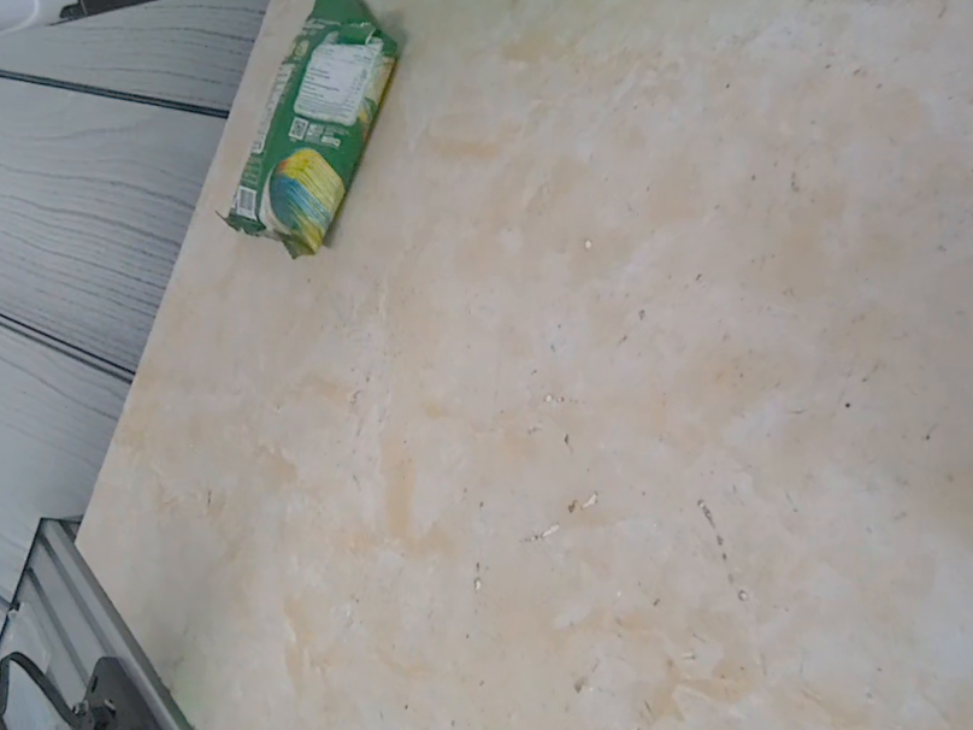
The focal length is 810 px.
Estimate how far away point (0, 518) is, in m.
0.738
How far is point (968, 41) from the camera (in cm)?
25.2
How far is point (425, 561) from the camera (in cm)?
36.2
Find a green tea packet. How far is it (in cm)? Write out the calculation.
Pixel: (334, 76)
Opposite edges: (273, 236), (362, 0)
Size in the image = sqrt((362 - 273)^2 + (236 - 0)^2) = 252 px
Actual size ≈ 14.8 cm
Distance = focal length * actual size / size in the image = 810 * 14.8 / 252 = 47.6 cm
